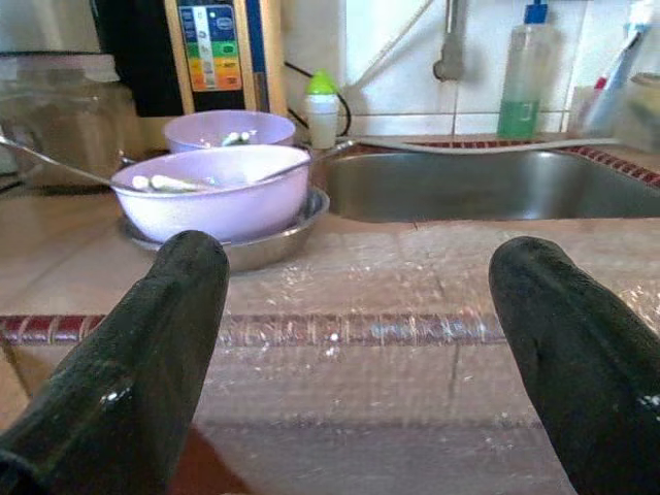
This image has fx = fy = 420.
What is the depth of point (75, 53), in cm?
44.4
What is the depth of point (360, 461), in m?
0.309
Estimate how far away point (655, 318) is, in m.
0.245
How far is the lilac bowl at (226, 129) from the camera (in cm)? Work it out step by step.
True size ≈ 14.5 cm
Edge pixels: (163, 133), (294, 125)
Apparent size = √((294 - 163)² + (133 - 125)²) = 131 px
Distance = focal length · true size / apparent size = 420 · 14.5 / 131 = 46.5 cm
